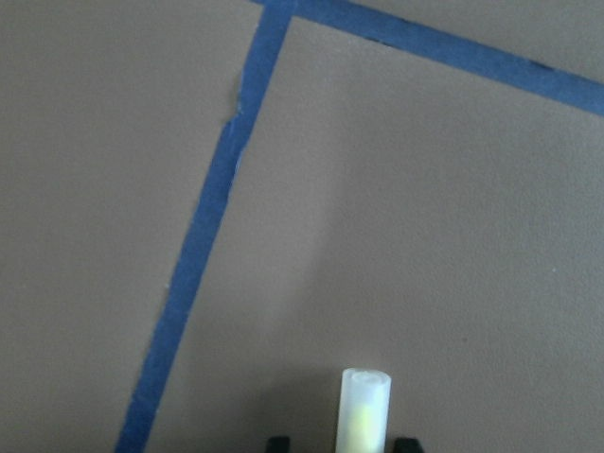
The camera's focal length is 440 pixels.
**Question:** Need depth of the spot at column 251, row 432 from the camera.
(A) 82 millimeters (B) 44 millimeters (C) 24 millimeters (D) 153 millimeters
**Answer:** D

**Question:** Could you tell me how far apart the spot at column 591, row 433 and the spot at column 332, row 287 really are?
(A) 51 millimeters (B) 202 millimeters (C) 102 millimeters
**Answer:** C

**Question:** Let me know the depth of the spot at column 332, row 287.
(A) 106 millimeters (B) 151 millimeters
**Answer:** B

